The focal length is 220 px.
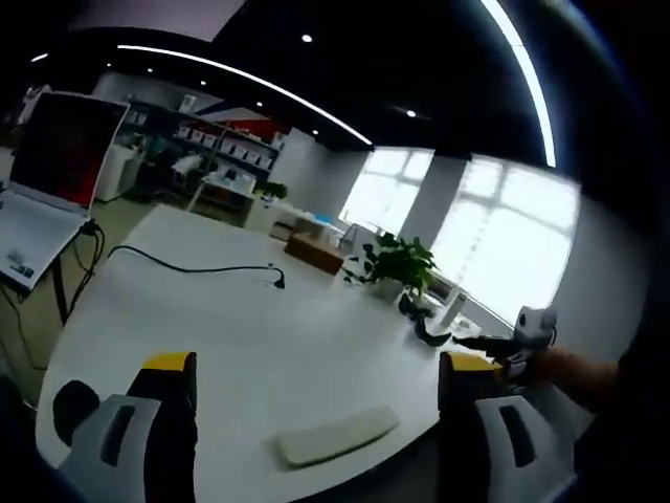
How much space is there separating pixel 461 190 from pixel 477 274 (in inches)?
48.09

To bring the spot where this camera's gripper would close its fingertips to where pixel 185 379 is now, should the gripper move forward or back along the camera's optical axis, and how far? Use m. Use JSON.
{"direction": "back", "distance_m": 0.055}

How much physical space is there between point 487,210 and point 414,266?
210.3 centimetres

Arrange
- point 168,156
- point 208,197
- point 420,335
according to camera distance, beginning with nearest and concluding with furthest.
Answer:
point 420,335, point 168,156, point 208,197

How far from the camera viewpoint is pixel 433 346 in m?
0.80

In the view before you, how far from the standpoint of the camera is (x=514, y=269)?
181.8 cm

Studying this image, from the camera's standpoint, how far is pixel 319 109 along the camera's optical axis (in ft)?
13.24

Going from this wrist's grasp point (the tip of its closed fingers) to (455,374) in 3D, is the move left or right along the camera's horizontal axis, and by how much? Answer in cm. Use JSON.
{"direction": "right", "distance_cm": 6.2}

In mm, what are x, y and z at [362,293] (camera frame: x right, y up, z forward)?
(181, -199, 1077)

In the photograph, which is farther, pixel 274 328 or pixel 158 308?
pixel 274 328

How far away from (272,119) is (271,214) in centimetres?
372.4

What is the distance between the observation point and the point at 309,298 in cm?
76.5

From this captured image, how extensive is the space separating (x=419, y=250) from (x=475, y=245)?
1820 mm

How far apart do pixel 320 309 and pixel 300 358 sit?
283mm

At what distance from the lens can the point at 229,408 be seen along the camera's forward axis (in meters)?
0.25

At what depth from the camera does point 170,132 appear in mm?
3142

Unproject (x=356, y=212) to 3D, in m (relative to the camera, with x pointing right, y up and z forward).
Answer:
(0.610, 0.836, 4.391)

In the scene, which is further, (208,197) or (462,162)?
(208,197)

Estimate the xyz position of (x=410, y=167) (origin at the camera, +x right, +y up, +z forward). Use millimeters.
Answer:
(1526, 1557, 3569)

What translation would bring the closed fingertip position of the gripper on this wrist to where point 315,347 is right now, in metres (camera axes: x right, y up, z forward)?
(-0.023, -0.178, 0.384)

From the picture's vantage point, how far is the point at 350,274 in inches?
43.07

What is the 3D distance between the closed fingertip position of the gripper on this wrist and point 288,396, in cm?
28.9

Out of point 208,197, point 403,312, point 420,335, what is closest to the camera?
point 420,335

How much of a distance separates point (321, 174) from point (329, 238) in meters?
3.18

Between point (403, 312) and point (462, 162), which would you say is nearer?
point (403, 312)

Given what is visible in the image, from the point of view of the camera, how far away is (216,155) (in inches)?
187.17

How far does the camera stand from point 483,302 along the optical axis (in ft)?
6.70
